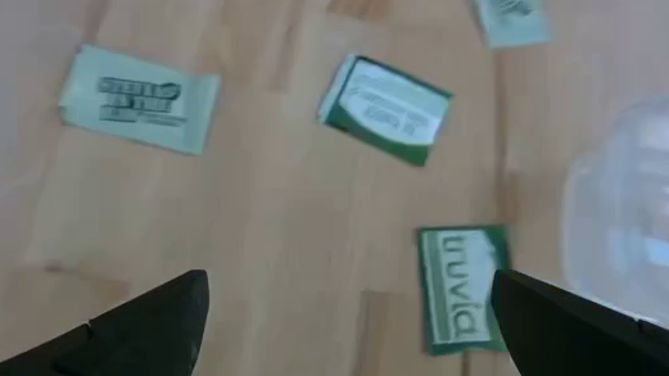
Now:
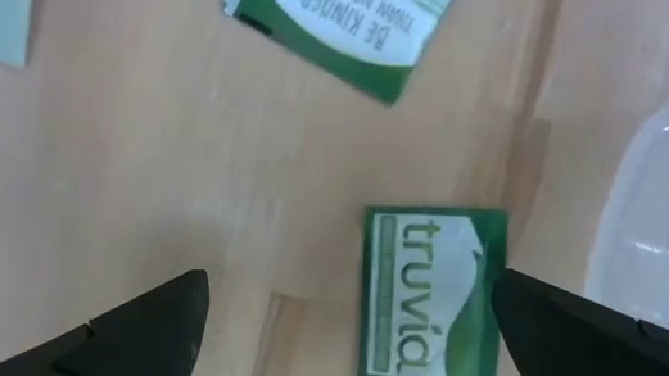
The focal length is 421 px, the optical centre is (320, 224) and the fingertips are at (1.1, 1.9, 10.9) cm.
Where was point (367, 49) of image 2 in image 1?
[405, 136]
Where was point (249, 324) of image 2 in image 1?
[350, 312]
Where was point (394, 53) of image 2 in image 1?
[420, 137]
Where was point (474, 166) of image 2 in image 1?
[478, 199]
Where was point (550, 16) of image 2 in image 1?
[503, 113]
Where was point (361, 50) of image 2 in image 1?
[401, 137]
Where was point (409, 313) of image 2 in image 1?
[457, 295]
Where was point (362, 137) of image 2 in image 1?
[408, 187]
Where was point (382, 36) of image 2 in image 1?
[412, 129]
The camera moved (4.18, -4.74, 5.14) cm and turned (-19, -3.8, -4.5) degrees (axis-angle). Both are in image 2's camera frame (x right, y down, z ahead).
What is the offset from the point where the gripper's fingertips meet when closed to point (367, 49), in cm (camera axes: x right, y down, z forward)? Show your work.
Match in image 1: (405, 136)
Lens distortion: small
With the camera's turn undone = (405, 136) rotated by (19, 3.8, 4.5) degrees = (462, -20)
Parallax in x = 462 - 367 = 95 px
Pixels from centre = 462 - 320 = 142 px
Depth = (focal length * move right - pixels from centre * move ahead) / parallax = (421 * 4.18 - 142 * 5.14) / 95 = (1759.78 - 729.88) / 95 = 1029.9 / 95 = 10.8 cm
Right of the camera = (x - centre x) * depth / focal length = (367 - 320) * 10.8 / 421 = 1.2 cm
Down from the camera = (y - centre y) * depth / focal length = (49 - 224) * 10.8 / 421 = -4.5 cm
Offset = (right, down, depth) - fingertips = (1.2, -4.5, 10.8) - (1.1, 1.9, 10.9) = (0.1, -6.4, -0.1) cm
Is that point where the fingertips would close? no
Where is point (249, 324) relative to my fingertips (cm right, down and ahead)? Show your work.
Match in image 1: (350, 312)
Lens distortion: small
With the camera's turn undone = (350, 312) rotated by (19, 3.8, 4.5) degrees = (376, 174)
Parallax in y = 174 - 324 = -150 px
Pixels from centre = 174 - 224 = -50 px
Depth = (focal length * move down - pixels from centre * move ahead) / parallax = (421 * (-4.74) - (-50) * 5.14) / (-150) = (-1995.54 - (-257)) / (-150) = -1738.54 / (-150) = 11.6 cm
Right of the camera = (x - centre x) * depth / focal length = (249 - 320) * 11.6 / 421 = -2.0 cm
Down from the camera = (y - centre y) * depth / focal length = (324 - 224) * 11.6 / 421 = 2.8 cm
Offset = (right, down, depth) - fingertips = (-2.0, 2.8, 11.6) - (1.1, 1.9, 10.9) = (-3.1, 0.9, 0.7) cm
Is that point where the fingertips would close? maybe
